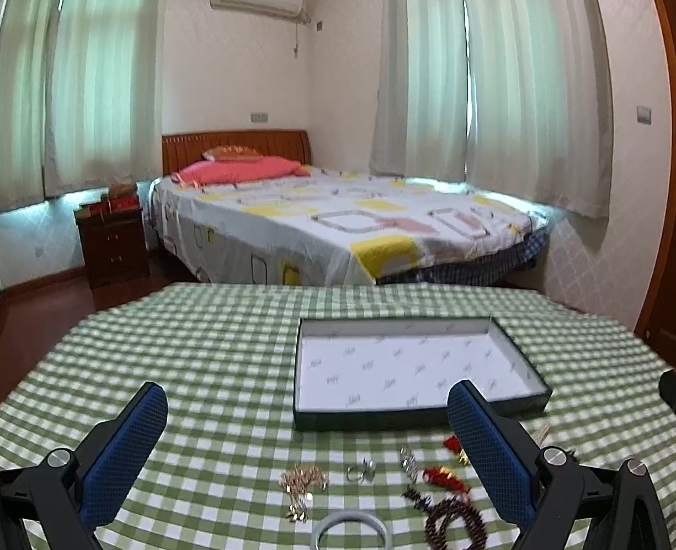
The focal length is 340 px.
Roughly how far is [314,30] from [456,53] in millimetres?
1613

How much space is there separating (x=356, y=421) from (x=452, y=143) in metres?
1.959

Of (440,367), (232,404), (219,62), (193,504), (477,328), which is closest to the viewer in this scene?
(193,504)

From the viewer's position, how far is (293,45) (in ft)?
8.701

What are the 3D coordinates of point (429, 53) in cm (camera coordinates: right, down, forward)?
(62.4, -143.5, 181.9)

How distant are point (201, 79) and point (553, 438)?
2950mm

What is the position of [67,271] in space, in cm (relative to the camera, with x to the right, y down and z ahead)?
(-197.3, -4.7, 191.3)

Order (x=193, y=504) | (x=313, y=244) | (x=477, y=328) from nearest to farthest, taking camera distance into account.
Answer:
(x=193, y=504)
(x=477, y=328)
(x=313, y=244)

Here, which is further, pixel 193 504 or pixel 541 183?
pixel 541 183

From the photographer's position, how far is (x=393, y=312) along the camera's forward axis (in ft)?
2.011

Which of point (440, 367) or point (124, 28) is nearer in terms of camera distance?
point (440, 367)

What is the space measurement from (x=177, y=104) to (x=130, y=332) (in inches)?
93.66

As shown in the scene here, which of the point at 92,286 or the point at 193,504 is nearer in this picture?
the point at 193,504

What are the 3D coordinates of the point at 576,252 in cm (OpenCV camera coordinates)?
(132.5, -14.1, 154.3)

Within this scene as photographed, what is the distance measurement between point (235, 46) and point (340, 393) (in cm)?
296.1

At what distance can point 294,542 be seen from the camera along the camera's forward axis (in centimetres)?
22.1

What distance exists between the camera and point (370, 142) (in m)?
2.531

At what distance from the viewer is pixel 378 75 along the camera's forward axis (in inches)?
89.94

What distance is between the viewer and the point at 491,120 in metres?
1.673

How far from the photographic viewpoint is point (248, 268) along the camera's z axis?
3.707 feet

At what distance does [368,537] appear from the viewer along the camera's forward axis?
229 mm

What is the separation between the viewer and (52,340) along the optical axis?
4.086 feet

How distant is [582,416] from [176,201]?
1947 millimetres
